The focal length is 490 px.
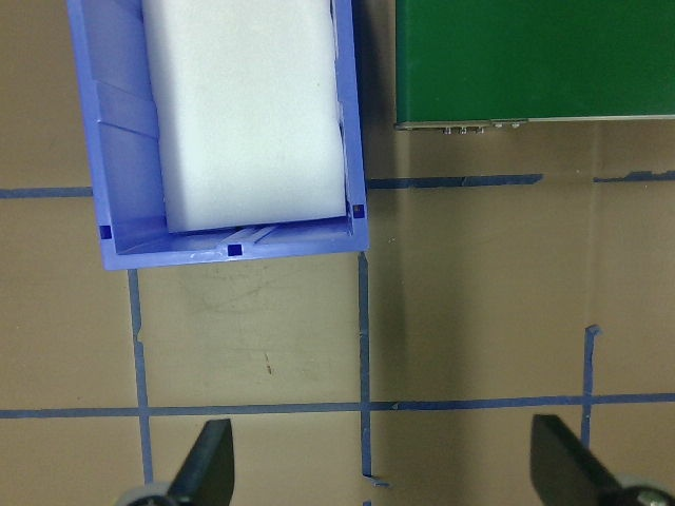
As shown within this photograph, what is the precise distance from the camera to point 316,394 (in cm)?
53.8

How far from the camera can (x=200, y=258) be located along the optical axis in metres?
0.370

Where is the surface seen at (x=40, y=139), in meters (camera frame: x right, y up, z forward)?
(-0.309, 0.117, 0.499)

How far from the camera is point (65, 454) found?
55.3 centimetres

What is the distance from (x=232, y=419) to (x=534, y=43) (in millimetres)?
480

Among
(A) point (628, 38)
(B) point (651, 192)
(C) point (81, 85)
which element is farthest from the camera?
(B) point (651, 192)

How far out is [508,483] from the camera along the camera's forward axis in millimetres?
552

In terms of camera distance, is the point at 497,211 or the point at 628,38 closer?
the point at 628,38

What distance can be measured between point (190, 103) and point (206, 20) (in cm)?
7.7

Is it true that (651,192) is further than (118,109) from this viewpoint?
Yes

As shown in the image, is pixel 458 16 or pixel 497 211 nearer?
pixel 458 16

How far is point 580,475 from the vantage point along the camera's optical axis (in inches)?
4.37

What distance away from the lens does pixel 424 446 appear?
0.546 metres

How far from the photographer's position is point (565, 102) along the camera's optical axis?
421mm

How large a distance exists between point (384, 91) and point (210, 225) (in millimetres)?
218

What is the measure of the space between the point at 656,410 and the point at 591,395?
76 millimetres

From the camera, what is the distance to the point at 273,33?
45.1 cm

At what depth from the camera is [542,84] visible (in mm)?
419

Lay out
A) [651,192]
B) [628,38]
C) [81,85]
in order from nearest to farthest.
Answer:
[81,85] → [628,38] → [651,192]

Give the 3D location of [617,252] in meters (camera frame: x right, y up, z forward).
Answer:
(0.289, 0.001, 0.511)

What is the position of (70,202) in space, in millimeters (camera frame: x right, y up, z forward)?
(-284, 53, 509)

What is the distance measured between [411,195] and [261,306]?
19.8 cm

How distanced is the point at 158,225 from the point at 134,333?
0.480 feet
